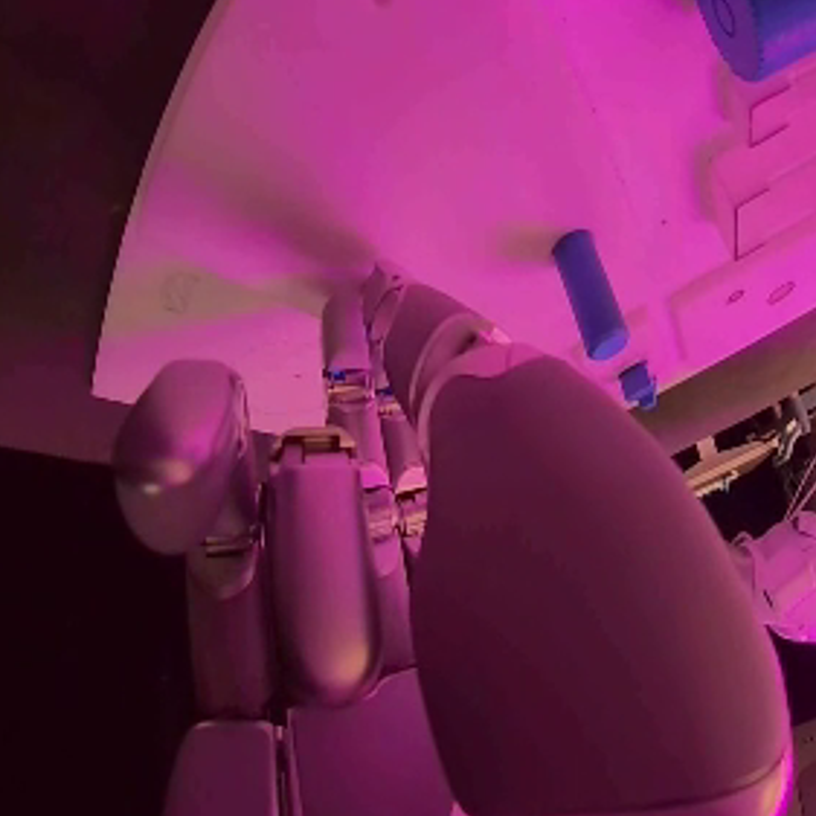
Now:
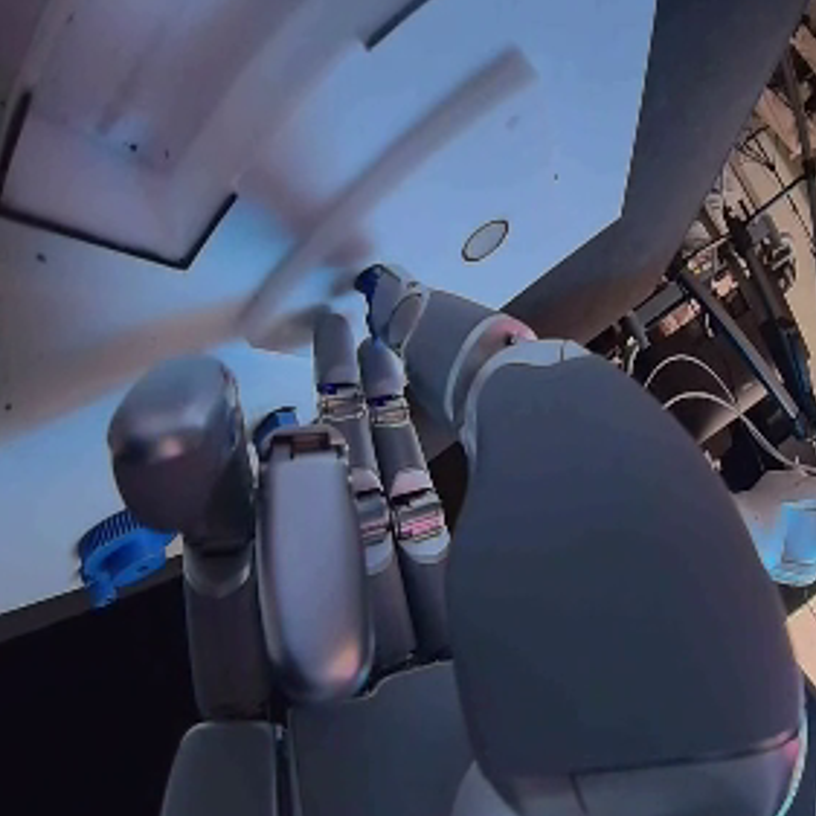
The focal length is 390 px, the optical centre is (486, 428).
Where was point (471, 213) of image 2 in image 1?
[784, 279]
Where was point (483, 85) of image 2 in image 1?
[814, 221]
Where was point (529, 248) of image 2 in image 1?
[787, 308]
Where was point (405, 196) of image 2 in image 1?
[772, 262]
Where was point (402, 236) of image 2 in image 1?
[758, 282]
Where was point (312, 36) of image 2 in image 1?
[805, 205]
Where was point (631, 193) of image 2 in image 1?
out of view
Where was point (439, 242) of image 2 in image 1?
[766, 290]
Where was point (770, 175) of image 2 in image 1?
out of view
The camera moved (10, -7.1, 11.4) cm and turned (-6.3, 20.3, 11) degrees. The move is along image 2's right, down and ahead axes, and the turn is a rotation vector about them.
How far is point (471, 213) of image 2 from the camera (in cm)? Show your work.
Match in image 1: (784, 279)
Lens distortion: too large to triangulate
Estimated depth ≈ 13.3 cm
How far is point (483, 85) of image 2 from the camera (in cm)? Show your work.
Match in image 1: (814, 221)
Lens distortion: too large to triangulate
Estimated depth ≈ 8.9 cm
